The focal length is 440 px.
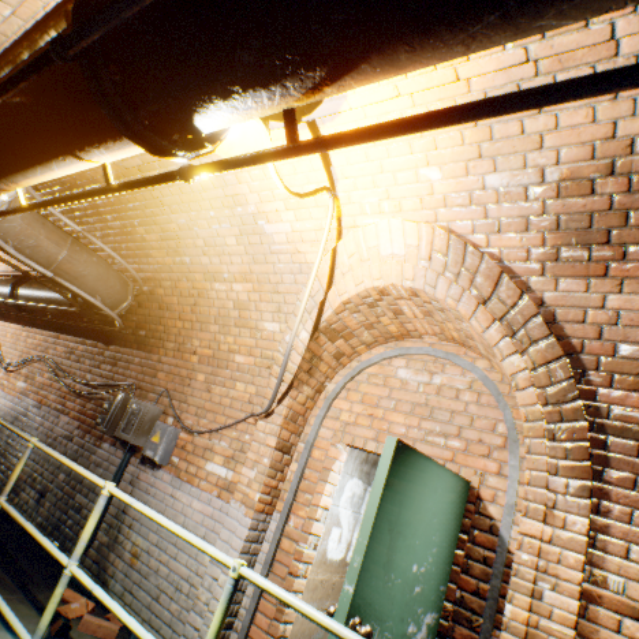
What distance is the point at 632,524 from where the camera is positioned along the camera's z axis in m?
2.51

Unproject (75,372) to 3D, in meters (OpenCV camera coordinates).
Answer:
(-3.65, 0.79, 6.31)

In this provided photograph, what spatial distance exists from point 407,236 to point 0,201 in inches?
107

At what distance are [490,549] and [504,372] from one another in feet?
3.89

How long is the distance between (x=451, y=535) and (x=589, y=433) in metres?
1.10

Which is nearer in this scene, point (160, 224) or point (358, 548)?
point (358, 548)

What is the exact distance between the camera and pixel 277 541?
3.64 metres

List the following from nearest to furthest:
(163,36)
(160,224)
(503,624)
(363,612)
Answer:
(163,36) → (363,612) → (503,624) → (160,224)

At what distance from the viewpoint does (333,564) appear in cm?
448

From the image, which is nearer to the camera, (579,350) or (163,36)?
(163,36)

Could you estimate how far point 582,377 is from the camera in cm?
273

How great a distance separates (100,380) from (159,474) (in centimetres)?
203

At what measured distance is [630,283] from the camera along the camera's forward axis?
98.6 inches

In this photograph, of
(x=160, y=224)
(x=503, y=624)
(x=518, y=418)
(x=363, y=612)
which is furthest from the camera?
(x=160, y=224)

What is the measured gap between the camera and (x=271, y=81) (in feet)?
3.68

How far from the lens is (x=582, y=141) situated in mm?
2312

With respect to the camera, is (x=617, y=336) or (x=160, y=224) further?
(x=160, y=224)

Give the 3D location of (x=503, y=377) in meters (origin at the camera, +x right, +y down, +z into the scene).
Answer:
(1.39, 0.45, 3.42)

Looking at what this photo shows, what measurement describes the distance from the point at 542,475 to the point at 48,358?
280 inches

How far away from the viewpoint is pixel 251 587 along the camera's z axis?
3577 mm

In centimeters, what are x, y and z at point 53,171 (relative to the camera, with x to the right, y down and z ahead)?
(-126, -70, 201)

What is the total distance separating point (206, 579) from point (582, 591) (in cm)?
274

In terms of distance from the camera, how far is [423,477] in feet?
9.00
